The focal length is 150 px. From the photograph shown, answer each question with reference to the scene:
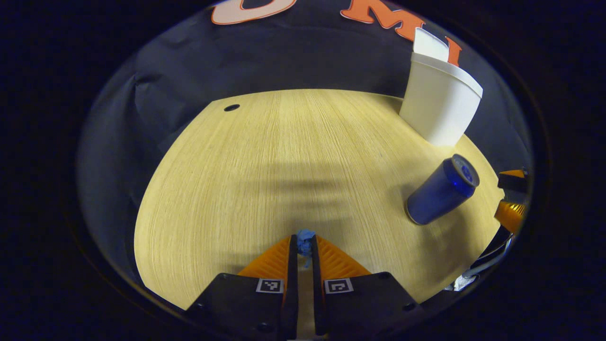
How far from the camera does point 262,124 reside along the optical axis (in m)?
0.333

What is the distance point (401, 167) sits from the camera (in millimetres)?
250

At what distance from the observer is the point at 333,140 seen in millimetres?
294

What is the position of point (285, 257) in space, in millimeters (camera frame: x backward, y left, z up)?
(-87, 12, -64)

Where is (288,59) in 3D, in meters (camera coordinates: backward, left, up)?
(-0.339, 0.047, 0.403)

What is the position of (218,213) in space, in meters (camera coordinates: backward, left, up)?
(-0.198, 0.130, -0.068)

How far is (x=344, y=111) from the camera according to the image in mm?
371

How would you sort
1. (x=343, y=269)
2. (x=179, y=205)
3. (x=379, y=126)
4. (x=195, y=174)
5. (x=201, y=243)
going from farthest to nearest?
(x=379, y=126), (x=195, y=174), (x=179, y=205), (x=201, y=243), (x=343, y=269)

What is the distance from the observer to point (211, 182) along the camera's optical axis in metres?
0.232

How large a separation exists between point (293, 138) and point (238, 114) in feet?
0.684

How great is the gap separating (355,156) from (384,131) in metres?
0.138

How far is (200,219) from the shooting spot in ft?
0.623

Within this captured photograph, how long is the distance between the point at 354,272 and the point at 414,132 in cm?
43.6

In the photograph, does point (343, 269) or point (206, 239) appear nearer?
point (343, 269)

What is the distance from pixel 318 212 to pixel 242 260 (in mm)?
129

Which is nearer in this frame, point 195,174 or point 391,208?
point 391,208

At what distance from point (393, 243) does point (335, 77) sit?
1.801 ft

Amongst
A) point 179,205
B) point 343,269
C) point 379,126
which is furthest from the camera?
point 379,126

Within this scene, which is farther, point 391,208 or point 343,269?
point 391,208

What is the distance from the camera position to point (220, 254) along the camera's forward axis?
159 millimetres

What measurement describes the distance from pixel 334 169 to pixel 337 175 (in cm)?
1.5

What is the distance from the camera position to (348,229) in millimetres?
183

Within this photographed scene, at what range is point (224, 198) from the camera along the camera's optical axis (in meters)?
0.214
